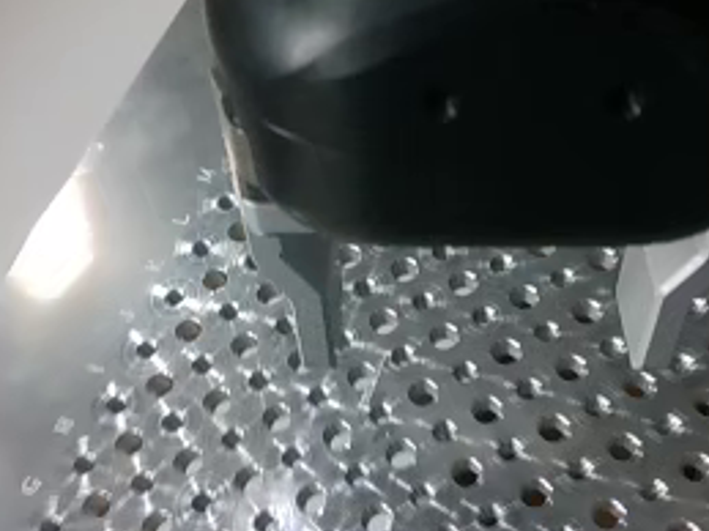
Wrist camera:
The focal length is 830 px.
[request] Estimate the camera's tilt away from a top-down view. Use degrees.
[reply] approximately 33 degrees
